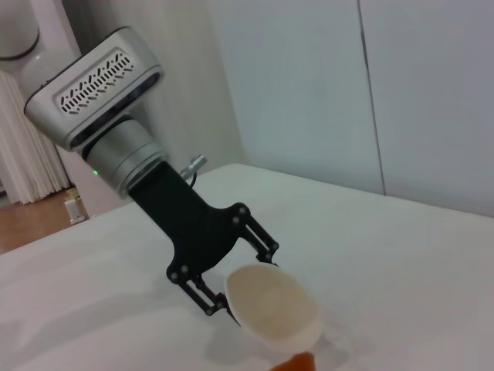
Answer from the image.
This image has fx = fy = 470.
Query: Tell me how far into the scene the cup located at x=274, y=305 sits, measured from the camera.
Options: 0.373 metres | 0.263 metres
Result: 0.373 metres
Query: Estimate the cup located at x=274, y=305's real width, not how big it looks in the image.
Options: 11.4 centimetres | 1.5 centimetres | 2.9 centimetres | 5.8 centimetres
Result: 5.8 centimetres
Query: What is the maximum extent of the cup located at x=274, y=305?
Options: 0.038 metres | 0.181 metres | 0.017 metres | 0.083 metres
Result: 0.083 metres
